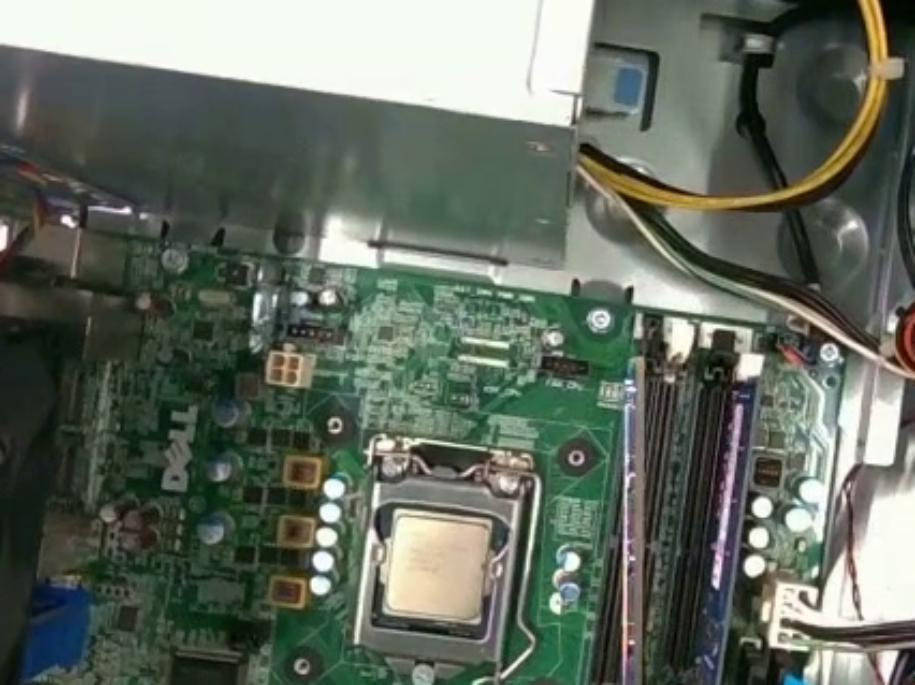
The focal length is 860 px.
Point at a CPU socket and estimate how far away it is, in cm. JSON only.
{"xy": [454, 507], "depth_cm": 25.8}
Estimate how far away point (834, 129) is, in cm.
28.0
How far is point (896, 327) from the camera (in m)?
0.246
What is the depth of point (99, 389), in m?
0.260
